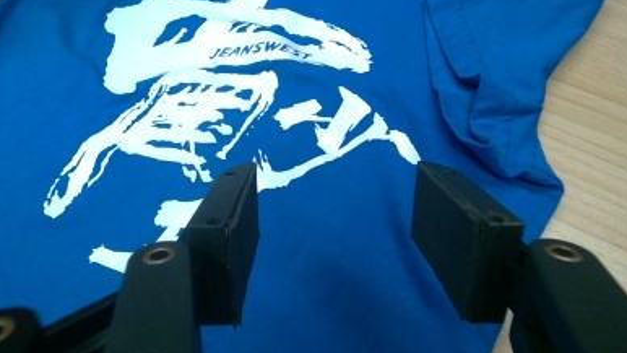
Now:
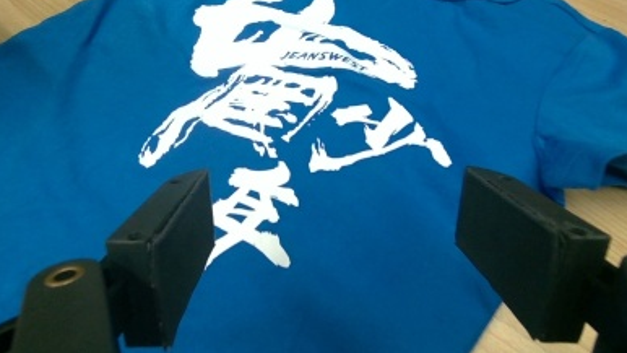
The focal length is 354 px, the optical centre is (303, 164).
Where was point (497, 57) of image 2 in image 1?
out of view
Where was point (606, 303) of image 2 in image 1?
on the gripper
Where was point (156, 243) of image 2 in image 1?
on the gripper
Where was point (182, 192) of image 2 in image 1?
on the gripper
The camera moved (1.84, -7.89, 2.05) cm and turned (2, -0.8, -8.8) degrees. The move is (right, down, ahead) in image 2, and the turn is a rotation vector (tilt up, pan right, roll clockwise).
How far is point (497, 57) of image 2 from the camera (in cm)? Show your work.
In image 1: out of view, so can't triangulate
Depth ≈ 23.9 cm
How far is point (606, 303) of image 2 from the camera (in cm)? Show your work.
In image 1: it moves with the camera, so can't triangulate
Depth ≈ 6.2 cm
